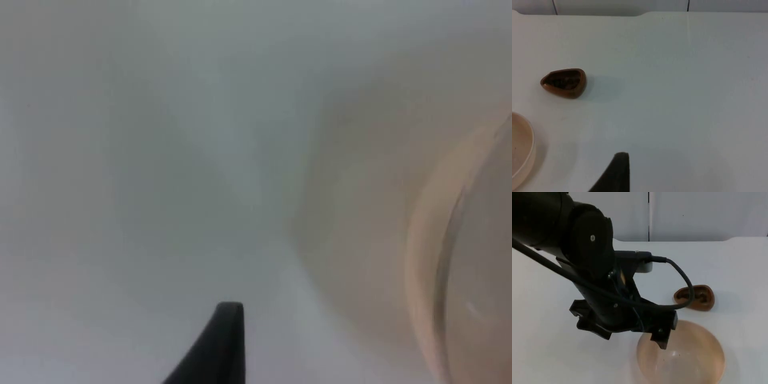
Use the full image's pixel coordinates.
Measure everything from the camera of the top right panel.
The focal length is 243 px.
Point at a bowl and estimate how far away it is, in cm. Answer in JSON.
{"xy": [520, 150], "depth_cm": 43.4}
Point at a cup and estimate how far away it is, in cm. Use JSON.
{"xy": [564, 82], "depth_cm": 53.6}
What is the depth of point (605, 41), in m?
0.643
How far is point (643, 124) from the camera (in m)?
0.468
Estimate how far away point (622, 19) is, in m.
0.705
